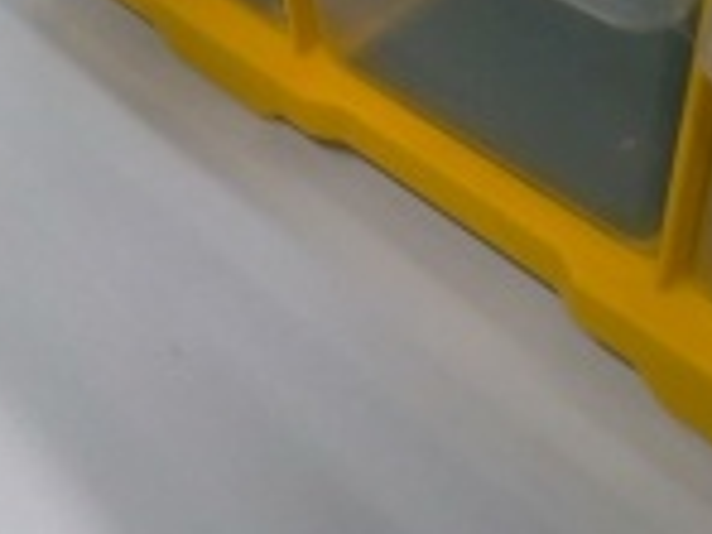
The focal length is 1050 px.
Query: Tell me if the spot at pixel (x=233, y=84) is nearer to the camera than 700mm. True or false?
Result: true
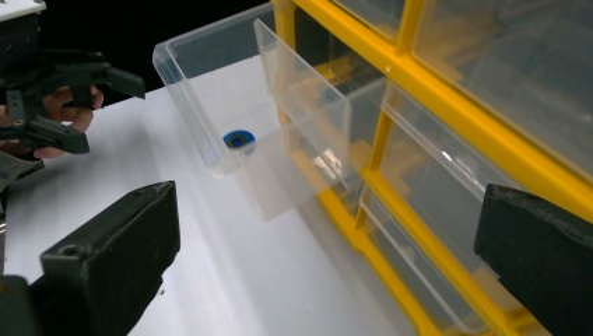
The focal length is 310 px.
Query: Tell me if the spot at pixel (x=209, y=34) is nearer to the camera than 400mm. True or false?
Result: true
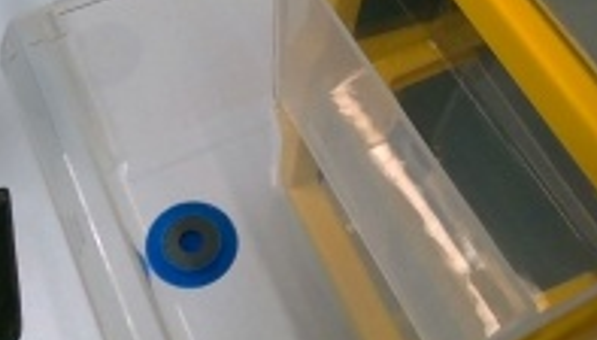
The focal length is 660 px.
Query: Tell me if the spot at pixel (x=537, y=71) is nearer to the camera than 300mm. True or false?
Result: true
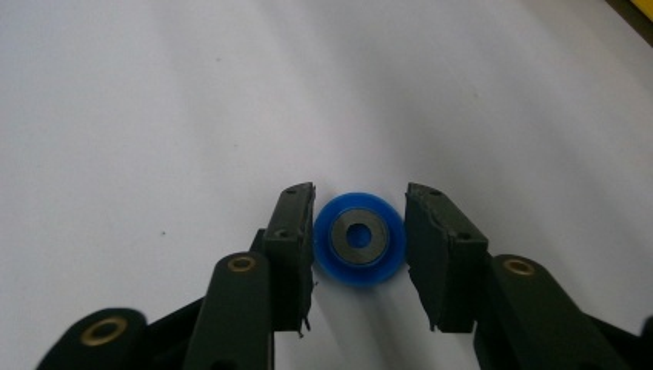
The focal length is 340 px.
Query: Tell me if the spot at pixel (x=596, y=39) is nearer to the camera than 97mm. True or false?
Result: false
